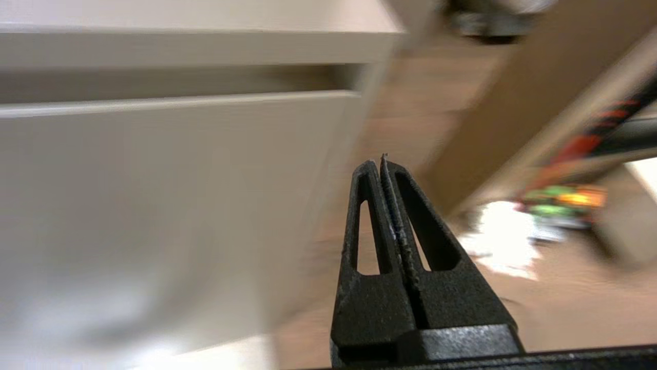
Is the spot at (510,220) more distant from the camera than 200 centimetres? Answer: No.
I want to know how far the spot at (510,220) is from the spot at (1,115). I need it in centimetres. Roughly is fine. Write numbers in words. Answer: One hundred nineteen centimetres.
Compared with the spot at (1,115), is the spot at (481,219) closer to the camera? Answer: No.
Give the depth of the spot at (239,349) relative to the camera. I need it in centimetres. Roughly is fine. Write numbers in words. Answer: Seventy-eight centimetres.
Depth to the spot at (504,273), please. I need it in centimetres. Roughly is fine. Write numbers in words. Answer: One hundred two centimetres.
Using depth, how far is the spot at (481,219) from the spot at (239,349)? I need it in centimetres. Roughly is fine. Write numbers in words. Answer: Eighty-one centimetres.
